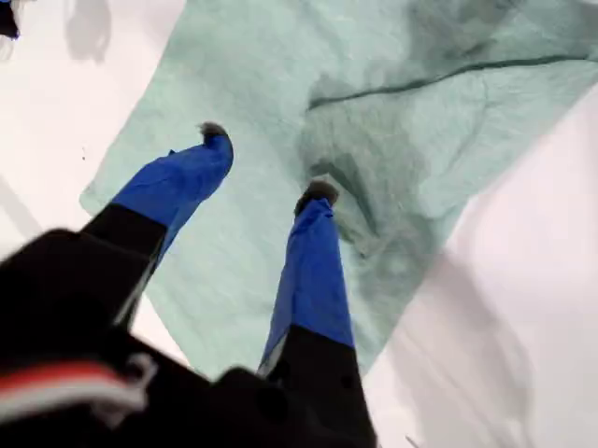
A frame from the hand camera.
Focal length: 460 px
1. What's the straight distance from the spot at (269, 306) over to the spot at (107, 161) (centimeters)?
18.0
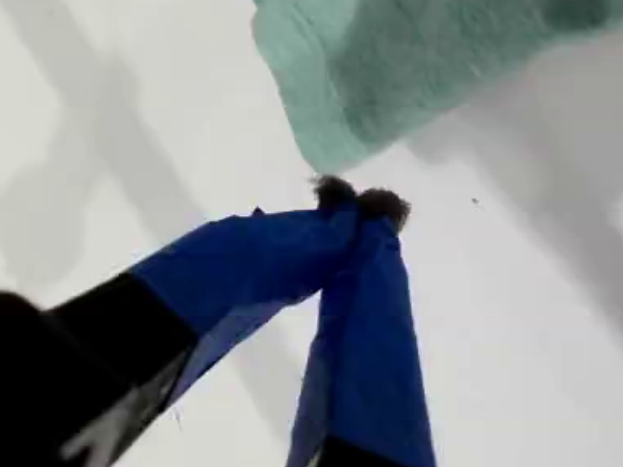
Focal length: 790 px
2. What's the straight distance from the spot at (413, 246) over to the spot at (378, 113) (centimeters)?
4.2
